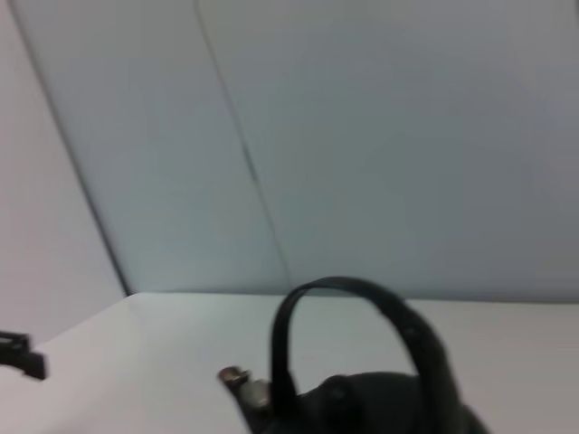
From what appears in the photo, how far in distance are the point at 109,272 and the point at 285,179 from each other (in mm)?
472

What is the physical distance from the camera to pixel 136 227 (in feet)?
2.98

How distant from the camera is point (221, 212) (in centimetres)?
75.7

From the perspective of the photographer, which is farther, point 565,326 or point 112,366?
point 112,366

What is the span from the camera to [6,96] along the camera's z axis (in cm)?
86.2

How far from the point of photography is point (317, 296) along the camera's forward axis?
696 millimetres

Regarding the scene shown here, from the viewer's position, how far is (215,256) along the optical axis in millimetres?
804

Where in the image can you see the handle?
(419,339)

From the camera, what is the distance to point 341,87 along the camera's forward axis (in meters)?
0.56

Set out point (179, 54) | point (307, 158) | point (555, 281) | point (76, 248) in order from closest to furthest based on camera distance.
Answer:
point (555, 281), point (307, 158), point (179, 54), point (76, 248)

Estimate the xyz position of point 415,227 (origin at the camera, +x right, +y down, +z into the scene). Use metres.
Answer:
(0.124, 0.009, 0.566)

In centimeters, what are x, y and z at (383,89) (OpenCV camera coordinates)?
(8.4, -12.4, 52.8)

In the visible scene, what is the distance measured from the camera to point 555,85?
42.9cm

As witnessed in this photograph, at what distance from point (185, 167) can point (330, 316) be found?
30.5cm

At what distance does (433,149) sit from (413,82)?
0.07m

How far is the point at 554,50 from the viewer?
42.0 cm

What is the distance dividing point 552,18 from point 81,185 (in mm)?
778

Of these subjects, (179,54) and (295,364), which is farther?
(179,54)
